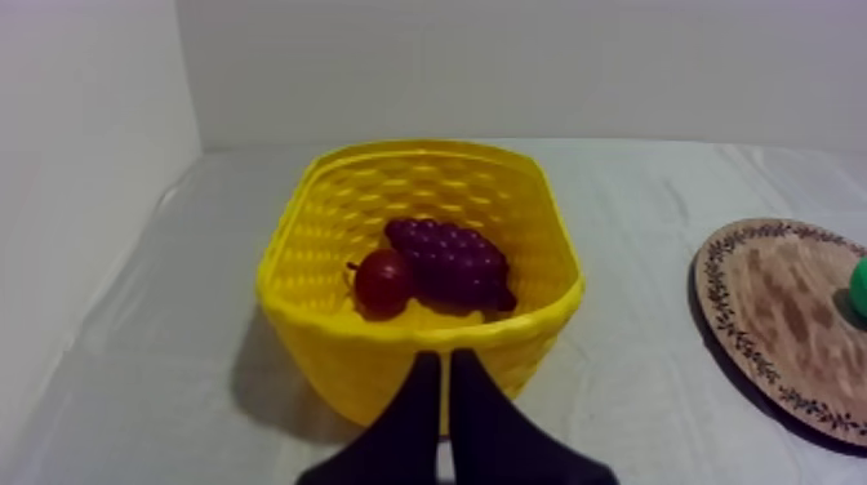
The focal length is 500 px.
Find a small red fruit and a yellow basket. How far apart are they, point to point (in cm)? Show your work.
Small red fruit: at (385, 280), depth ≈ 38.2 cm
Yellow basket: at (324, 258), depth ≈ 39.3 cm
Offset in the image plane ≈ 5.3 cm
Depth offset = 39.3 − 38.2 = 1.1 cm
Distance = √(offset in the image plane² + depth offset²) = √(5.3² + 1.1²) = 5.4 cm
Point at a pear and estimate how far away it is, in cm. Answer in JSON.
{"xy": [859, 290], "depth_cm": 34.9}
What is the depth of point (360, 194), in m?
0.428
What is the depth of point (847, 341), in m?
0.335
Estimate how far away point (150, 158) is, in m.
0.551
